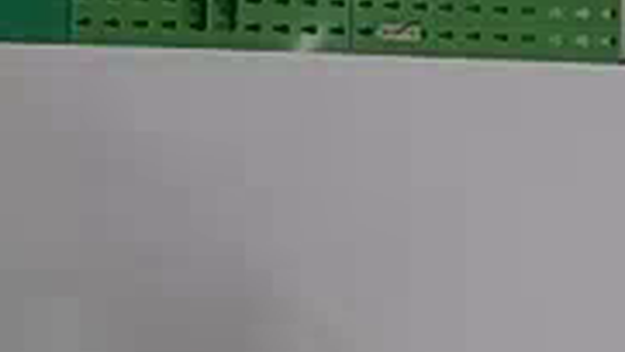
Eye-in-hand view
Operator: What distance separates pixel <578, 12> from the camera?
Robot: Depth: 1.45 m.
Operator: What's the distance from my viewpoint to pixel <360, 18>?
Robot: Depth: 1.34 m.
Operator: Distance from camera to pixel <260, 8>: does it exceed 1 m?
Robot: yes
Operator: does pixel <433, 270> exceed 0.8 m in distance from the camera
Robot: no
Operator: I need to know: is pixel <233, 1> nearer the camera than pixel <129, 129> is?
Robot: no
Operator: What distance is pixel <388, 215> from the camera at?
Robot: Its depth is about 0.44 m.
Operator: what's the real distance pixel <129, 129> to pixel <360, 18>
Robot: Close to 0.99 m.
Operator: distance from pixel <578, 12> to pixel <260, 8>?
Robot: Approximately 0.56 m.
